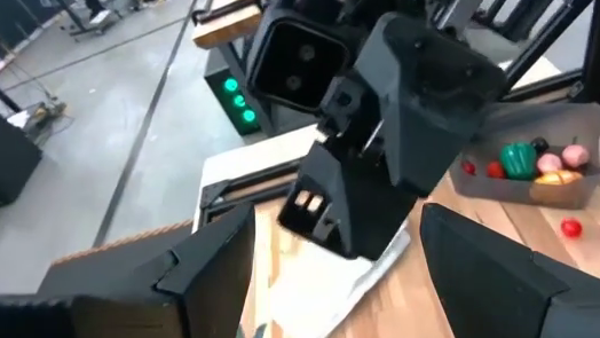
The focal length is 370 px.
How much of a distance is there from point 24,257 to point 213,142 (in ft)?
4.749

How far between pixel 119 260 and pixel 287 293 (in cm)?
187.8

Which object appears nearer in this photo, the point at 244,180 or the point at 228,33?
the point at 244,180

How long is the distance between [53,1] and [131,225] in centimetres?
526.5

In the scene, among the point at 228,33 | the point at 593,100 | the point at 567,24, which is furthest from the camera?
the point at 228,33

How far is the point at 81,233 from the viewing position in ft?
8.079

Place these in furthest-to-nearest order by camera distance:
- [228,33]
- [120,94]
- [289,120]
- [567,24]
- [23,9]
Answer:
[23,9]
[120,94]
[289,120]
[228,33]
[567,24]

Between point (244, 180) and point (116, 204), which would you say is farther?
point (116, 204)

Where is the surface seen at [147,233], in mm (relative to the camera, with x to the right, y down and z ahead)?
(-888, 372, 2195)

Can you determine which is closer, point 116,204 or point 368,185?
point 368,185

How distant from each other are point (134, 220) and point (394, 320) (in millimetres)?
2172

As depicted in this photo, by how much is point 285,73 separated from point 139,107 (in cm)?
364.2

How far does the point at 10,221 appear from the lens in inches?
114.56

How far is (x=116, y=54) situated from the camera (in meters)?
4.885

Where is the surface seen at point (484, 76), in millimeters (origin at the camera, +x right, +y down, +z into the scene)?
(89, -45, 174)

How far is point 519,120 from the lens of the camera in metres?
0.581

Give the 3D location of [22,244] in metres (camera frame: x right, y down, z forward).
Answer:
(-1.931, 0.525, 2.634)

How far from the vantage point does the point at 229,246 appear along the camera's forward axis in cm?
8.1

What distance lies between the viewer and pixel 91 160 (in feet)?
10.202

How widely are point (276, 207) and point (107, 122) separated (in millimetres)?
3374

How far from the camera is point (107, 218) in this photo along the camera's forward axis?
8.098 ft

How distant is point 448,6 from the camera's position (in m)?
0.177

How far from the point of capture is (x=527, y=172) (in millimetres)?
532
